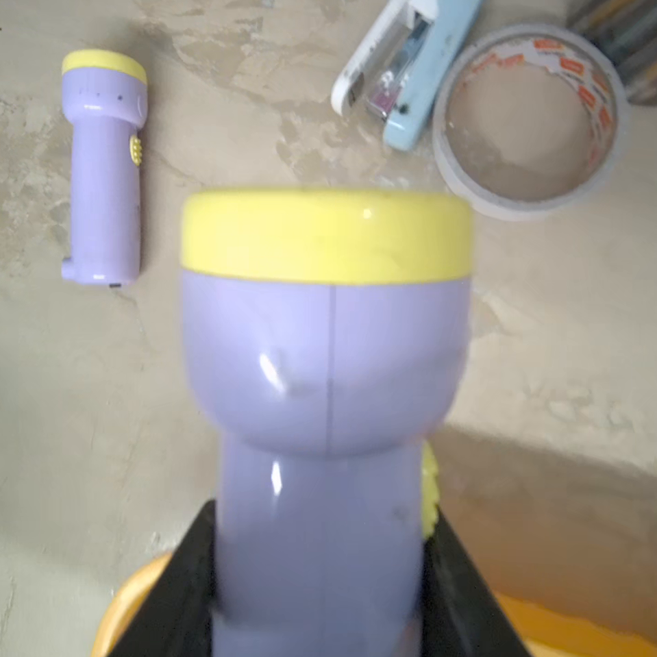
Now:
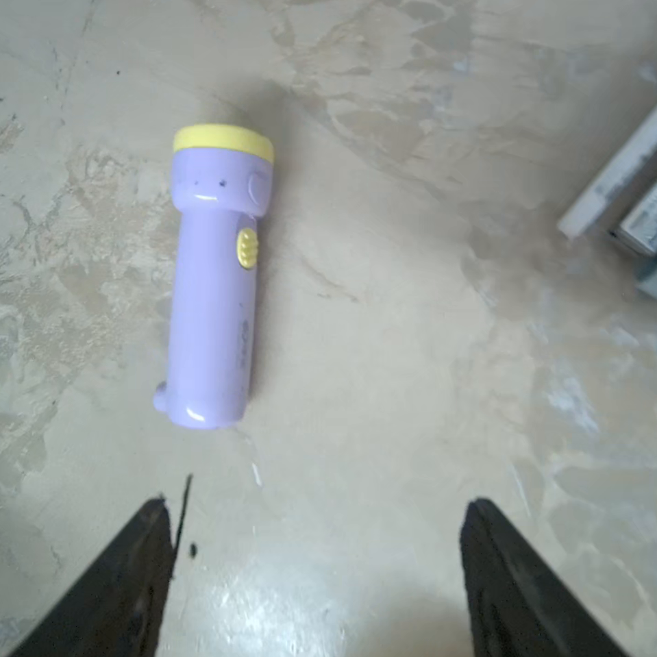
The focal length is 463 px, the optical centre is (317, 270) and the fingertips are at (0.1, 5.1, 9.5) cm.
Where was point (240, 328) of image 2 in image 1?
[131, 208]
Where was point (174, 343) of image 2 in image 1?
[76, 224]
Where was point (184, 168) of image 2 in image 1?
[72, 86]
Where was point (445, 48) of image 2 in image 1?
out of view
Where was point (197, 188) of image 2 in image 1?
[85, 100]
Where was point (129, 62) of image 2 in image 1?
[9, 19]
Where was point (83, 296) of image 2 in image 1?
out of view
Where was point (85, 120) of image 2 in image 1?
out of view
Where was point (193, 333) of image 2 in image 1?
[92, 213]
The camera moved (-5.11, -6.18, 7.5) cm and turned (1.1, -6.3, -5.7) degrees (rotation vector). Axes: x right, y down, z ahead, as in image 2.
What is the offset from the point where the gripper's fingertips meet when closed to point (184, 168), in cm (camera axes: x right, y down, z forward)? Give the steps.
In image 1: (72, 86)
Lens distortion: small, but non-square pixels can throw off triangulation
Depth by eye ≈ 20.0 cm
Right of the camera ≈ -5.7 cm
Down from the camera ≈ -4.1 cm
Offset = (right, down, depth) - fingertips = (-5.7, -4.1, 20.0) - (0.1, 5.1, 9.5) = (-5.8, -9.2, 10.5) cm
Between the fingers? no
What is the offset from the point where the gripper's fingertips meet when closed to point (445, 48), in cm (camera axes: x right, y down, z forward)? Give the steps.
In image 1: out of view, so can't triangulate
Depth by eye ≈ 22.0 cm
Right of the camera ≈ 6.1 cm
Down from the camera ≈ -9.9 cm
Offset = (right, down, depth) - fingertips = (6.1, -9.9, 22.0) - (0.1, 5.1, 9.5) = (6.0, -15.0, 12.5) cm
Between the fingers? no
